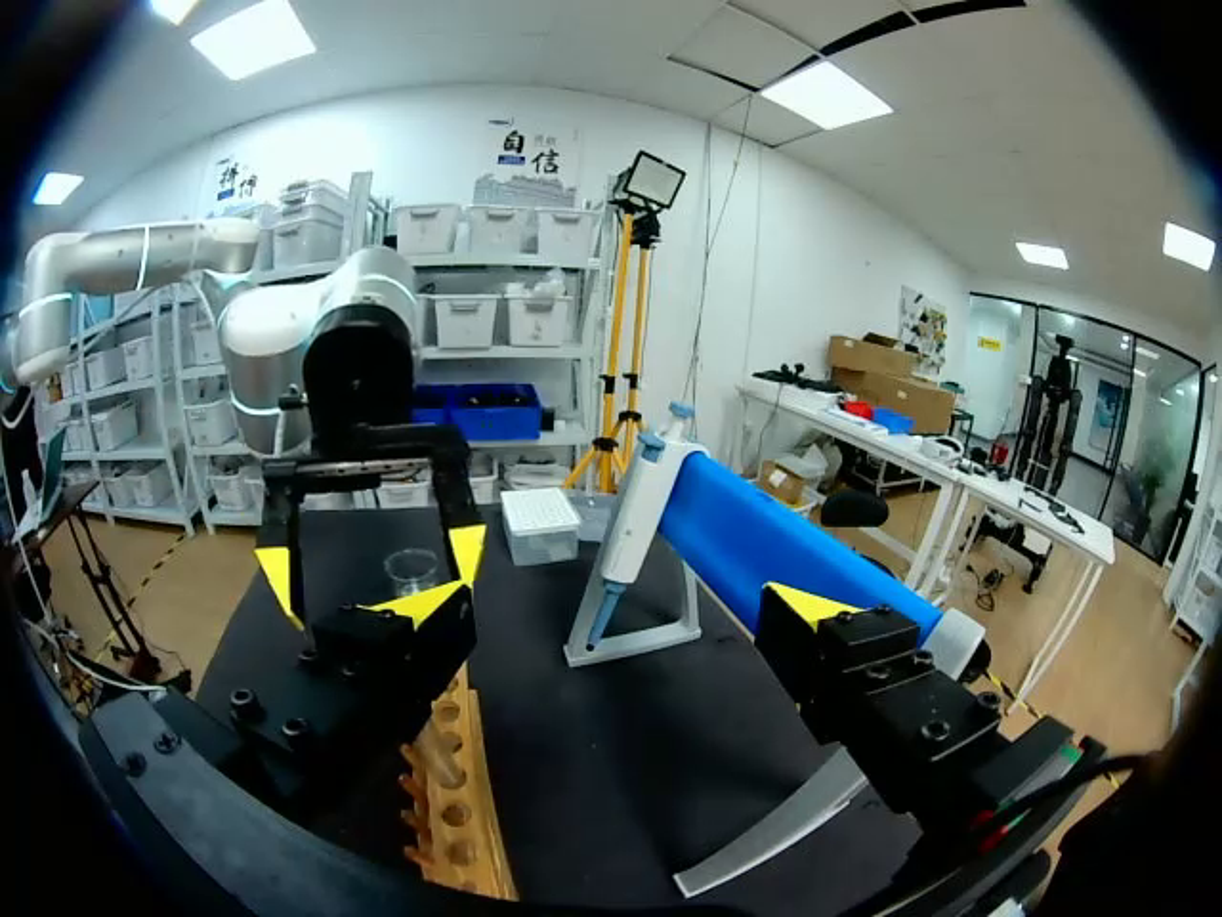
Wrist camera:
Between the white tip box at x=539, y=522 and the blue pipette at x=634, y=520, the more distant from the lens is the white tip box.
The estimated width of the white tip box at x=539, y=522 is 0.110 metres.
